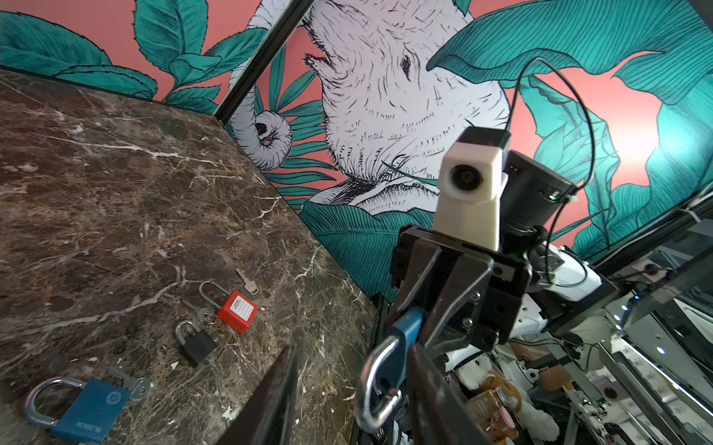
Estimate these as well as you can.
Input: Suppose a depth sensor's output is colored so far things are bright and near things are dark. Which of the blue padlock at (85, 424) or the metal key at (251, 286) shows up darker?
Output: The blue padlock
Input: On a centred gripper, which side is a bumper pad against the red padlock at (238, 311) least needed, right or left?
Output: Right
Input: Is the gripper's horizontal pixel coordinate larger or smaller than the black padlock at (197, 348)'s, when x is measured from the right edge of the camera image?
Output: Smaller
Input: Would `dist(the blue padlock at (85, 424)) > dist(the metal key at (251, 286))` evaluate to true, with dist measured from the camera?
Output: No
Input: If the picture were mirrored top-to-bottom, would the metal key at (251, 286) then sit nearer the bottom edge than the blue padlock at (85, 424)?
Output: Yes
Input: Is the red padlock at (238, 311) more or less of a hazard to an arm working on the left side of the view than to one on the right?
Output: More
